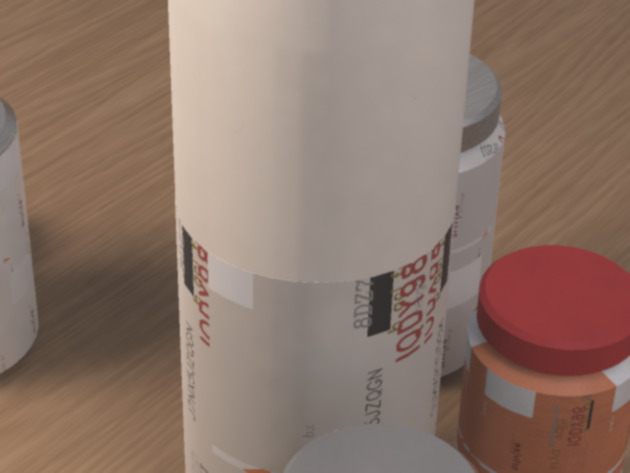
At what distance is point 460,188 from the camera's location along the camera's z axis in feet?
1.98

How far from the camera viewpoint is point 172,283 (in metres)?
0.71

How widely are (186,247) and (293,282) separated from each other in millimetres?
42

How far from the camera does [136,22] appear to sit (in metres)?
0.91

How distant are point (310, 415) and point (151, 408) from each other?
0.16 meters

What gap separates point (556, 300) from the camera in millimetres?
540

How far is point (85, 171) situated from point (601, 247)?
25.3 cm

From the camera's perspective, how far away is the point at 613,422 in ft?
1.79

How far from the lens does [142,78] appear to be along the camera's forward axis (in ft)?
2.81

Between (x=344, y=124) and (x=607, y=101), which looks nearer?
(x=344, y=124)

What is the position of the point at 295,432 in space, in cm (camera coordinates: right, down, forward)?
(-0.6, 6.2, 50.3)

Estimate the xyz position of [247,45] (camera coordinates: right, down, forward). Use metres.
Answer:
(-0.018, -0.051, 0.425)

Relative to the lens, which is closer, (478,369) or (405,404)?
(405,404)

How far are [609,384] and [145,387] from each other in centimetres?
21.0

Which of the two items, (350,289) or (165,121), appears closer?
(350,289)

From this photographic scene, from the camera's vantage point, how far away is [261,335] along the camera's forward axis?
483 mm

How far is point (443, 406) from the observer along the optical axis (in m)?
0.65
